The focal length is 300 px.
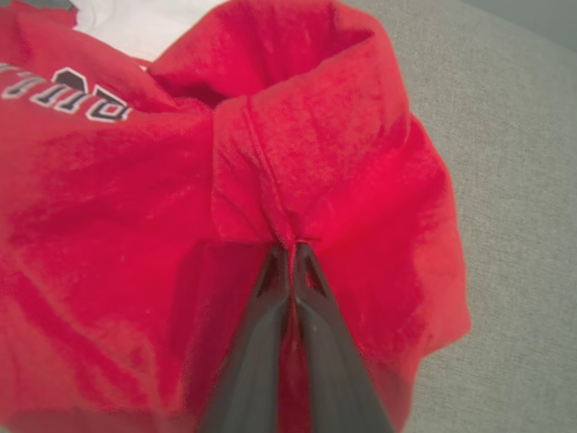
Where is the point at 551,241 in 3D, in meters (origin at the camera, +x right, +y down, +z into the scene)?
(0.178, 0.017, 0.193)

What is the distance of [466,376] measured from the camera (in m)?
0.170

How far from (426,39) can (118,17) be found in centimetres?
21.1

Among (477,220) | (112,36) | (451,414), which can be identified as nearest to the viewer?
(112,36)

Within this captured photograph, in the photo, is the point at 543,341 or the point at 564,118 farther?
the point at 564,118

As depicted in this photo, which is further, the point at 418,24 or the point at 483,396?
the point at 418,24

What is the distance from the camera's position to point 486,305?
0.178 m

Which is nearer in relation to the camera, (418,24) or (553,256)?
(553,256)

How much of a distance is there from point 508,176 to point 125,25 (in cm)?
24.5

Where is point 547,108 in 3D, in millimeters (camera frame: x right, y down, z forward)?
(206, -86, 223)

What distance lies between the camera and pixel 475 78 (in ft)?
0.719

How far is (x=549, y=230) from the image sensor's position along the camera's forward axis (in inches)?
7.68

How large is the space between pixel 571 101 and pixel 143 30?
0.319 metres

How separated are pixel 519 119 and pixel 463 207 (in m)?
0.095

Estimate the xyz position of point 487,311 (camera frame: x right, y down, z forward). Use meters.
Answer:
(0.121, 0.058, 0.177)

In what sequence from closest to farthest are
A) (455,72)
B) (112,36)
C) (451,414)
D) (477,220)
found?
1. (112,36)
2. (451,414)
3. (477,220)
4. (455,72)

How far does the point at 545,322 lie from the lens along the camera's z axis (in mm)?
181

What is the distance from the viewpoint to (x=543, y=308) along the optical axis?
18.3 centimetres

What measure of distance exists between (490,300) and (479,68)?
0.175m

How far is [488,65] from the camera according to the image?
22.6cm

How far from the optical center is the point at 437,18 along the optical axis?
23.3 centimetres

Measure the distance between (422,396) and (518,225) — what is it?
0.413ft

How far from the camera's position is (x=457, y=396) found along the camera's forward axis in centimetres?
16.8
